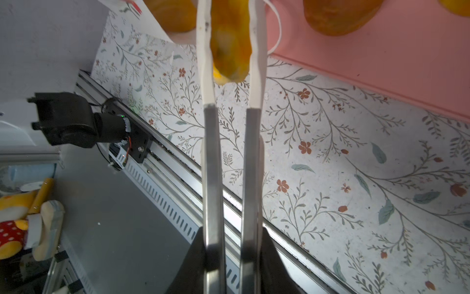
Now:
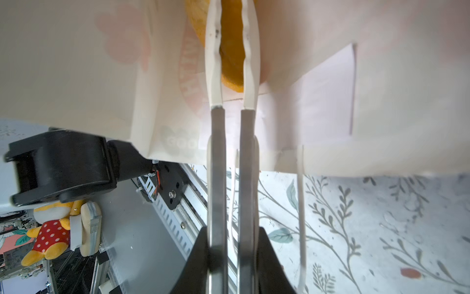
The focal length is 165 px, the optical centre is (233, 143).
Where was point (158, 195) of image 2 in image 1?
[128, 158]
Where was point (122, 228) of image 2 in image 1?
[89, 211]
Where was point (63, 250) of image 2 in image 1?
[17, 249]
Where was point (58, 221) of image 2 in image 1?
[13, 222]
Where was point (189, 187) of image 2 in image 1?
[153, 142]
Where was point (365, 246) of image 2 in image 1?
[240, 131]
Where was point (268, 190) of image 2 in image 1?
[200, 122]
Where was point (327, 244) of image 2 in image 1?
[227, 139]
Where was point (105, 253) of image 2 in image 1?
[64, 252]
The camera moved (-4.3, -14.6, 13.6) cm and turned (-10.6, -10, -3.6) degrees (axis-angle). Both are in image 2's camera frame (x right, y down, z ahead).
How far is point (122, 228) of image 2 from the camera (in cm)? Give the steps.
Same point in image 1: (89, 211)
Lens distortion: small, but non-square pixels can throw off triangulation
Depth by eye ≈ 43.6 cm
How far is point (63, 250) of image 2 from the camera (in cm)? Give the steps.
Same point in image 1: (17, 249)
Lens distortion: small, but non-square pixels can throw off triangulation
Depth by eye ≈ 48.8 cm
